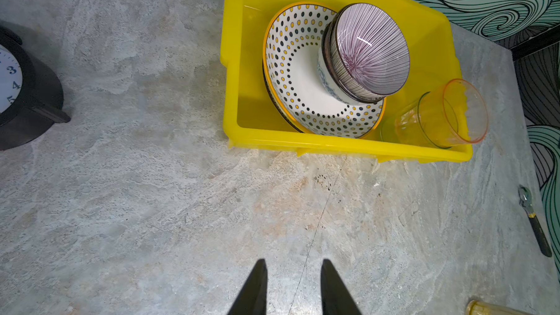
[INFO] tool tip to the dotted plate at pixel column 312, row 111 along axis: 9 in
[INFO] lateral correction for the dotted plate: right
